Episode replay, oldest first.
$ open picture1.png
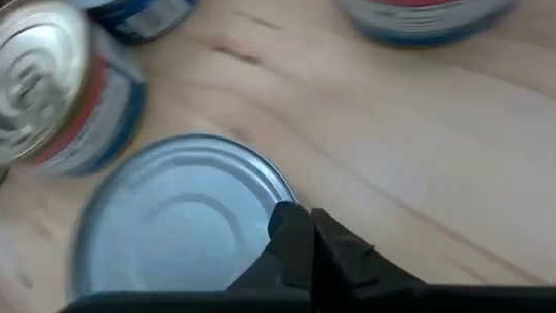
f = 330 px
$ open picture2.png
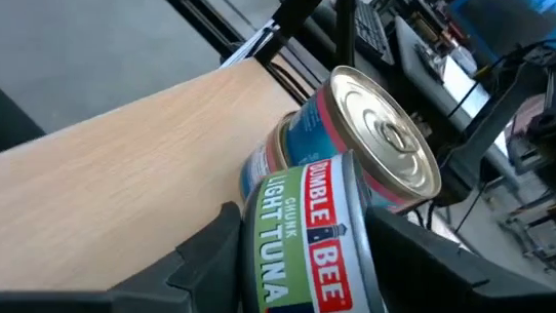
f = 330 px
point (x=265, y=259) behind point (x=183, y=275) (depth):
2.5 cm
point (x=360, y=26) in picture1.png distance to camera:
14.3 cm
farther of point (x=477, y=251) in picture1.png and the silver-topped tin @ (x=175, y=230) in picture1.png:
the silver-topped tin @ (x=175, y=230) in picture1.png
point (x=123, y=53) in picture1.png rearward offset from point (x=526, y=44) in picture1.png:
4.5 cm
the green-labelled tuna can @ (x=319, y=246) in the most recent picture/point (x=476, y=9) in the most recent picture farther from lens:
point (x=476, y=9) in the most recent picture
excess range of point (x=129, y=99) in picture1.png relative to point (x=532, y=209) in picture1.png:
5.2 cm
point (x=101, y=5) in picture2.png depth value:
158.9 cm
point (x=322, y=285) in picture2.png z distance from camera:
8.1 cm
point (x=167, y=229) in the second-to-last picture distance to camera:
13.8 cm
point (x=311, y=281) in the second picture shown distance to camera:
8.2 cm
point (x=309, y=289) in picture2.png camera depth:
8.1 cm
